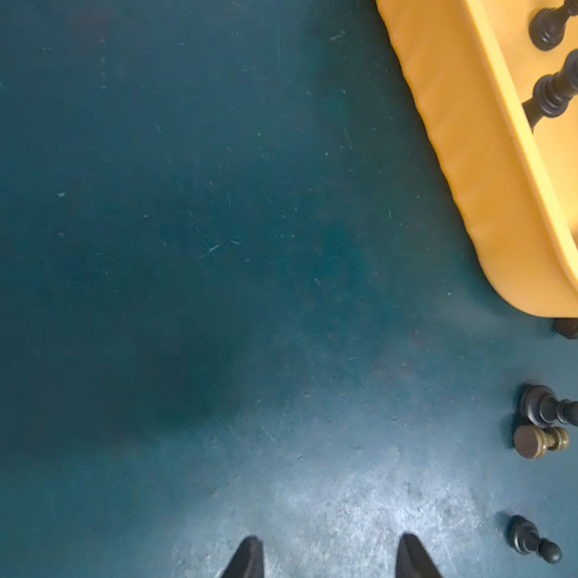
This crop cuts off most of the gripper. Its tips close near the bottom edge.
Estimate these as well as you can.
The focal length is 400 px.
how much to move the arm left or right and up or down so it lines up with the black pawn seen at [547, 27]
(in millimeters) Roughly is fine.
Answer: Right by 115 millimeters, up by 130 millimeters.
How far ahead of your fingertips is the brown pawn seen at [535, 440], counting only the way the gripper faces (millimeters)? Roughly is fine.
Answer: About 93 millimeters.
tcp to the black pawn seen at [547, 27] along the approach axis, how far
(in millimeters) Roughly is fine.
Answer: About 196 millimeters.
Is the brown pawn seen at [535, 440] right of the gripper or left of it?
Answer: Right.
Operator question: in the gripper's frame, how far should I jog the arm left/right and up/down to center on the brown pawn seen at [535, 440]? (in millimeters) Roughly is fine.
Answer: Right by 101 millimeters, down by 42 millimeters.
